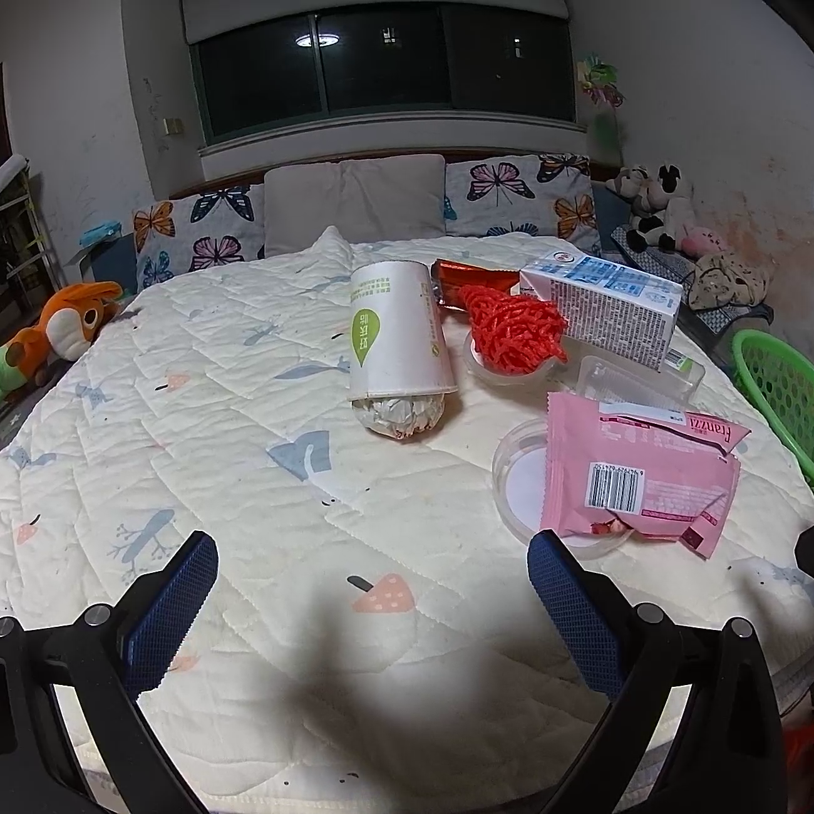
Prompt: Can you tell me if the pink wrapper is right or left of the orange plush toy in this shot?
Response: right

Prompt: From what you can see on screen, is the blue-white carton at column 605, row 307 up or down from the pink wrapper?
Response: up

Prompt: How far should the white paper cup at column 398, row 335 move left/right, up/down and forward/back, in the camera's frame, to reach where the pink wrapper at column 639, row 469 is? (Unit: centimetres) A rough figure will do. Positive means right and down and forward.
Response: [12, 7, -6]

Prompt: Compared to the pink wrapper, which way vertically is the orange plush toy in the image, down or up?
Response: up

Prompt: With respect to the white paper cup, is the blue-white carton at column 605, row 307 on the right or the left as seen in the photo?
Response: right

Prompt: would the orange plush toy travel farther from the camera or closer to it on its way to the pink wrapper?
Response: closer

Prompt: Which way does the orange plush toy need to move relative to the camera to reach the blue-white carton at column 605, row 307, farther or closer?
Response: closer

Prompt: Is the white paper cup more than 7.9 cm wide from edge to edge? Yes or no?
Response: no

